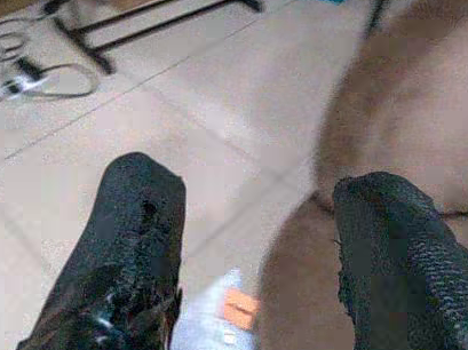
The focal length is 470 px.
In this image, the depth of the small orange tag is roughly 23 inches.
